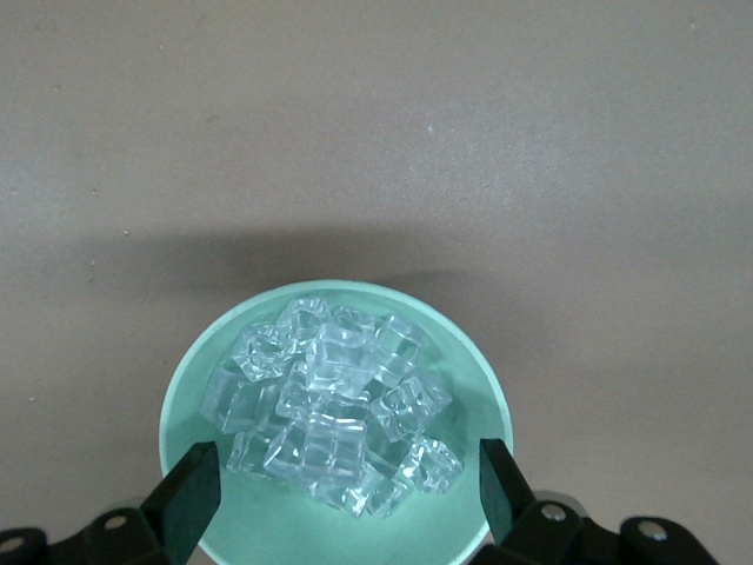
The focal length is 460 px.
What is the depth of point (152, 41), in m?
0.200
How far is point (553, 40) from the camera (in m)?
0.197
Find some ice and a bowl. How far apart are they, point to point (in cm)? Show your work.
Ice: at (430, 465), depth ≈ 20.4 cm
Bowl: at (267, 523), depth ≈ 20.2 cm
Difference in the image plane ≈ 7.7 cm
Depth difference = 20.4 - 20.2 = 0.2 cm
Total distance = √(difference in the image plane² + depth difference²) = √(7.7² + 0.2²) = 7.7 cm
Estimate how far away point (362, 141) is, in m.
0.205
